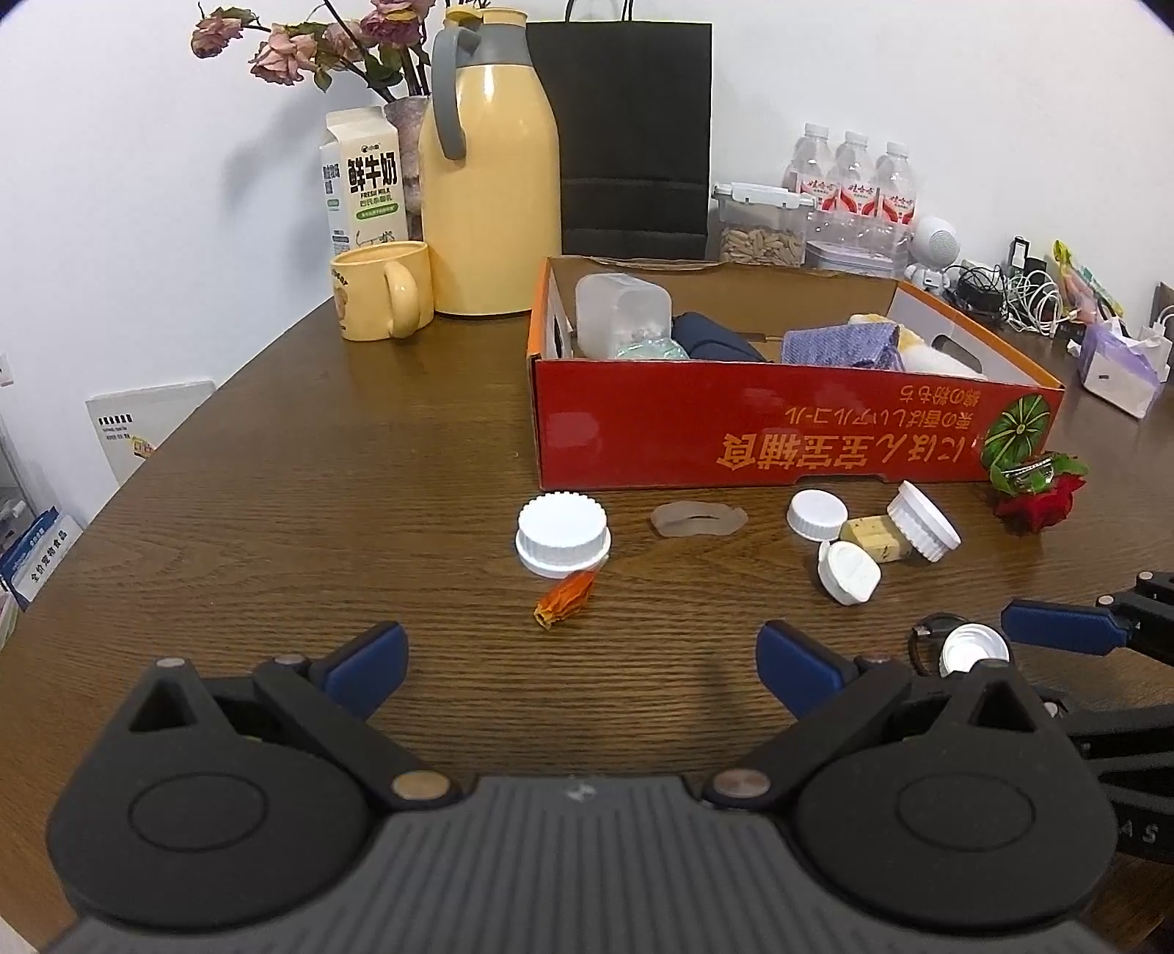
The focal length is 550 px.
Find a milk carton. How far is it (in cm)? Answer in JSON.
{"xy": [364, 183], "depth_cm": 48.8}
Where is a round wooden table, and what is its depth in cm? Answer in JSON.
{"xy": [293, 478], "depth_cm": 28.8}
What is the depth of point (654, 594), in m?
0.22
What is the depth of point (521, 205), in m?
0.45
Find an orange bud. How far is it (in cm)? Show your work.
Pixel: (565, 599)
Endpoints: (536, 621), (599, 570)
Size in pixels = √((599 − 536)² + (621 − 570)²) = 81 px
Real size ≈ 3.2 cm
Distance from the camera = focal length × real size / size in pixels = 550 × 3.2 / 81 = 21.7 cm
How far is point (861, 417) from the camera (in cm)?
24.7
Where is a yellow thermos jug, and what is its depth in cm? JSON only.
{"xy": [487, 169], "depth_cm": 42.1}
